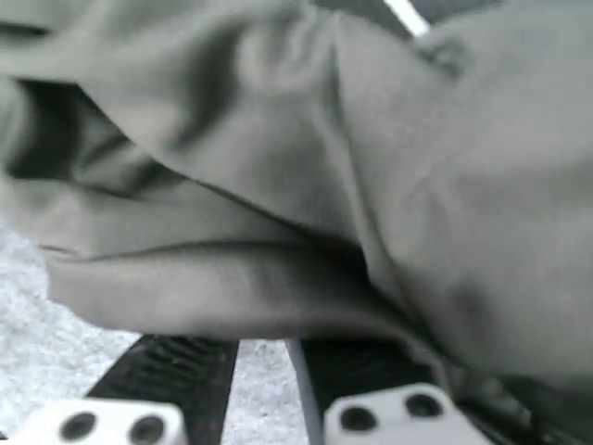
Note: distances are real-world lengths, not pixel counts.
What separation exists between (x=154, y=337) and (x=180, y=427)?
0.097 feet

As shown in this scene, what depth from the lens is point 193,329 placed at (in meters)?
0.10

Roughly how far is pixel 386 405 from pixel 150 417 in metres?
0.04

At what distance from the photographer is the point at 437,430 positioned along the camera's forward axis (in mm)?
72

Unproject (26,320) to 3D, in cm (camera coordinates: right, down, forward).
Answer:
(-8.9, 3.5, 14.1)

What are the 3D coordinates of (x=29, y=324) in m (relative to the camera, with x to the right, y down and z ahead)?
(-0.088, 0.036, 0.142)

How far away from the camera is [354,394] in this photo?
82mm

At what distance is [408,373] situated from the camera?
0.285ft

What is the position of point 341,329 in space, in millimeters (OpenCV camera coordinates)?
(12, 26, 98)

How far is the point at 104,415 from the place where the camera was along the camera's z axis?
73 mm

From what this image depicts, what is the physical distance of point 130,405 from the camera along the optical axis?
0.07m

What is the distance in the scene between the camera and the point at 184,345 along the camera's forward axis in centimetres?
9.6

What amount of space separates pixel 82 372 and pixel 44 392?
2.3 centimetres

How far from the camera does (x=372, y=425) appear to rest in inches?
2.92

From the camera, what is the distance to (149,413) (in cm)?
7.3

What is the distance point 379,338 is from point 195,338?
43mm
